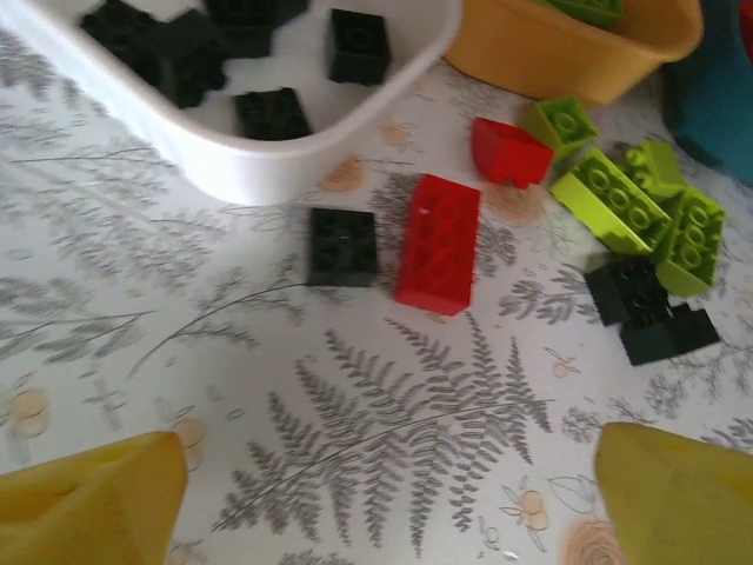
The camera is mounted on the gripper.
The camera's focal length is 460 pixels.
Looking down the gripper's axis, the fingertips are behind the orange container @ (519, 46) by 22cm.
In the tool frame, the up-or-down offset from the tool line to the orange container @ (519, 46) is 8cm up.
To be level with the small red lego @ (435, 281), the gripper must still advance 12cm.
From the viewpoint of this photo, the black square lego @ (344, 259) is 21cm away.
Measured left/right from the fingertips, the small red lego @ (435, 281) sits 2cm right.
With respect to the gripper tips, the lateral displacement of the black square lego @ (344, 259) is 2cm left.
Centering the tool tip on the orange container @ (519, 46) calls for a sideways translation of 8cm right.
